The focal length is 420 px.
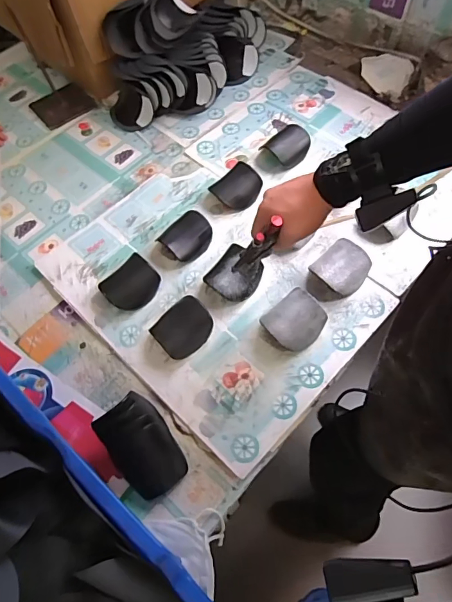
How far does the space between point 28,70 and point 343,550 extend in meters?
1.51

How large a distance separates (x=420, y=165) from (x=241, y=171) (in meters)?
0.41

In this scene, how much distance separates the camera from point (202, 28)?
94.5 cm

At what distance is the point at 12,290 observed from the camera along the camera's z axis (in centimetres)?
75.8

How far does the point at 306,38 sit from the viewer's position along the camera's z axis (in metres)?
1.07

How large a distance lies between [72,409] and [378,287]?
538 mm

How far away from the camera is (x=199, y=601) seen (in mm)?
399

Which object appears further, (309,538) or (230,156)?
(309,538)

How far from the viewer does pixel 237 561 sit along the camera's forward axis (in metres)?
1.07

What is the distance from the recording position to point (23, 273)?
776 millimetres

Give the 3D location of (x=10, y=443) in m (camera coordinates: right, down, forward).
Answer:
(-0.245, 0.163, 0.476)

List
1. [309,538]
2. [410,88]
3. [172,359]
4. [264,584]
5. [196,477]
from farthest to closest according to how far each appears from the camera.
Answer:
[309,538]
[264,584]
[410,88]
[172,359]
[196,477]

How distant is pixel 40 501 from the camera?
449 millimetres

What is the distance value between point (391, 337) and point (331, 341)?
11.1 centimetres

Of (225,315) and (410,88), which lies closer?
(225,315)

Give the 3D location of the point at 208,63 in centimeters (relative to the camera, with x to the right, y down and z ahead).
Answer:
(-3.9, -51.9, 91.2)

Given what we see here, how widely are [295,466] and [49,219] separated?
37.92 inches

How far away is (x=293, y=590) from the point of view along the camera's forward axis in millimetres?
1017

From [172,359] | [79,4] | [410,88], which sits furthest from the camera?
[410,88]

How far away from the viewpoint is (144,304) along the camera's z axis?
28.63 inches

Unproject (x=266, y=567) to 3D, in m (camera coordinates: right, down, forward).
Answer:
(0.104, 0.679, 1.066)

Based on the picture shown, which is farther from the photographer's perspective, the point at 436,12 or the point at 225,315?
the point at 436,12

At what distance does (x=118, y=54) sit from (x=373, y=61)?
0.57 m
